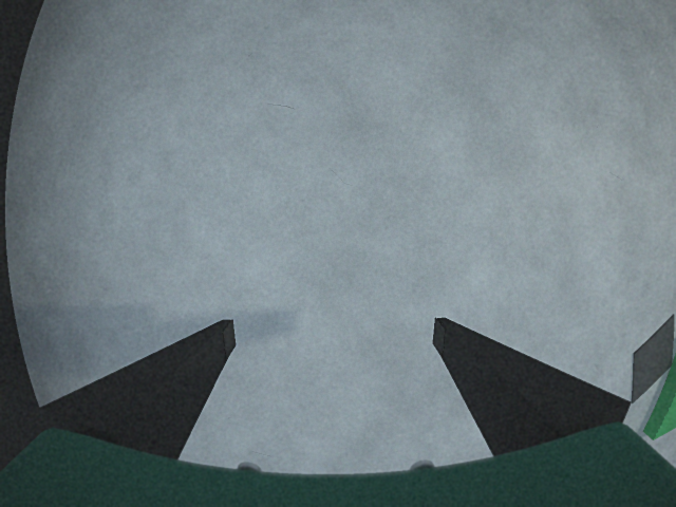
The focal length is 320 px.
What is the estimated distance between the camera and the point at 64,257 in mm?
221

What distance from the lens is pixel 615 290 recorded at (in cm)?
23.1

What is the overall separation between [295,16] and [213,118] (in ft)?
0.318

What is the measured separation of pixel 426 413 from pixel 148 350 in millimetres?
243

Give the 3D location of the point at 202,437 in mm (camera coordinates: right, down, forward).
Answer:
(-127, 172, 252)

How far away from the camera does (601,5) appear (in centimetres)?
18.1

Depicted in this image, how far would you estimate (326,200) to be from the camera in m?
0.216

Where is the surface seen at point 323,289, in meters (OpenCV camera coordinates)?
(-0.010, 0.026, 0.227)

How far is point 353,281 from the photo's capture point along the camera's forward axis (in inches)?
8.90

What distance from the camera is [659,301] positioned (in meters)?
0.235

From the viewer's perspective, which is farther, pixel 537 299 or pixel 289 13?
pixel 537 299

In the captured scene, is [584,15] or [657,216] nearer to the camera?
[584,15]

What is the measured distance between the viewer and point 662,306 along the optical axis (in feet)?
0.776

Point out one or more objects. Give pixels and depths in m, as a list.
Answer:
- tile (653, 358): 0.245 m

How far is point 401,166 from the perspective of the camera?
0.213 metres

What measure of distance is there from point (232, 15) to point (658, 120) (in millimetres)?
418

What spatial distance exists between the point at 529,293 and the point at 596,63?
0.734 ft

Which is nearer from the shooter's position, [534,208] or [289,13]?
[289,13]
